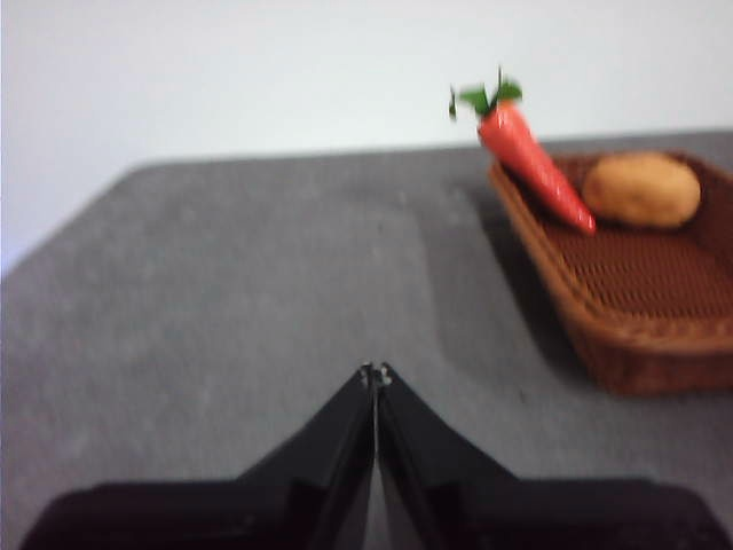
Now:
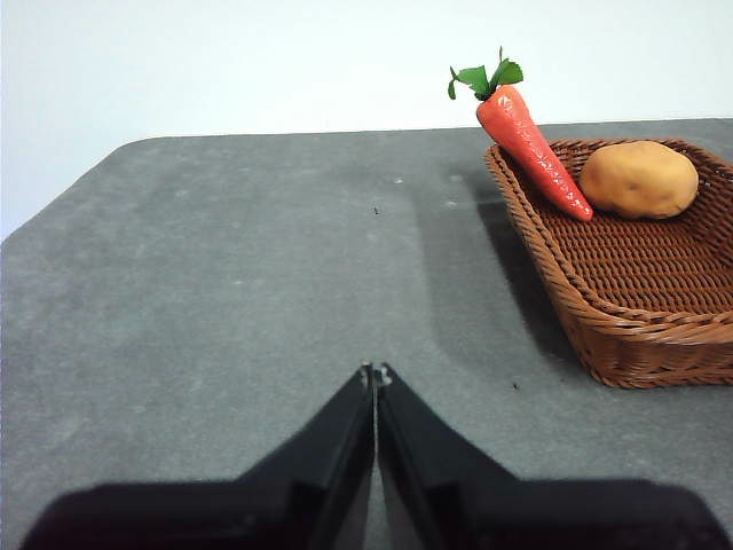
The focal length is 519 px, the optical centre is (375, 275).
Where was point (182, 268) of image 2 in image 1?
[190, 286]
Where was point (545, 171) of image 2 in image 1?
[547, 185]
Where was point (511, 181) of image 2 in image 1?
[513, 196]
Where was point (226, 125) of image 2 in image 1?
[232, 147]
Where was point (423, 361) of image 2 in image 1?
[429, 374]
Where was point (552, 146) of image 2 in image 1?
[554, 160]
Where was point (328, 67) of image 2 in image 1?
[331, 88]
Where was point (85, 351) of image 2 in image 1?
[95, 369]
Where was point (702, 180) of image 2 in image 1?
[704, 190]
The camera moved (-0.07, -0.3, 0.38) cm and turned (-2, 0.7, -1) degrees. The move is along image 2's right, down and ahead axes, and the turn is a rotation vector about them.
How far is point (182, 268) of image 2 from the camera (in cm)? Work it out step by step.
Same point in image 1: (190, 286)
Lens distortion: small
Without the rotation = (190, 286) rotated by (2, -0.7, 1) degrees = (183, 265)
Disparity in y = 265 - 268 = -3 px, too small to triangulate
Depth by eye ≈ 42.4 cm
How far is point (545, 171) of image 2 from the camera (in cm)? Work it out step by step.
Same point in image 1: (547, 185)
Lens distortion: small
Without the rotation = (547, 185) rotated by (2, -0.7, 1) degrees = (543, 170)
Disparity in x = 543 - 545 = -2 px, too small to triangulate
Depth by eye ≈ 45.3 cm
